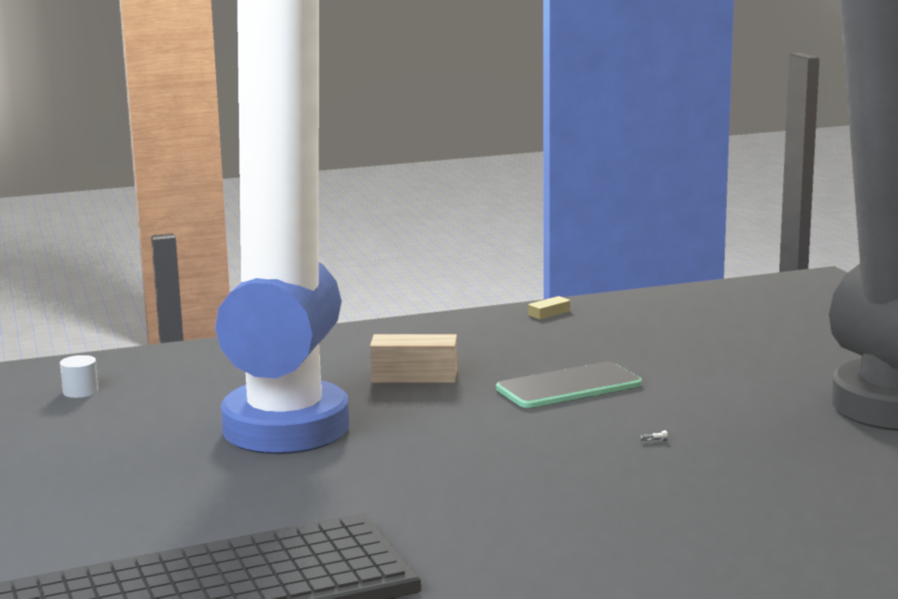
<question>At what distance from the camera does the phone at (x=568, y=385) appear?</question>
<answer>1.59 metres</answer>
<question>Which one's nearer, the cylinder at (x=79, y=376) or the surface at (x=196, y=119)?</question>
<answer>the cylinder at (x=79, y=376)</answer>
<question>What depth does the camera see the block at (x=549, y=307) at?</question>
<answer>1.83 metres</answer>
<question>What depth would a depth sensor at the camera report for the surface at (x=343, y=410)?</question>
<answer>1.48 metres</answer>
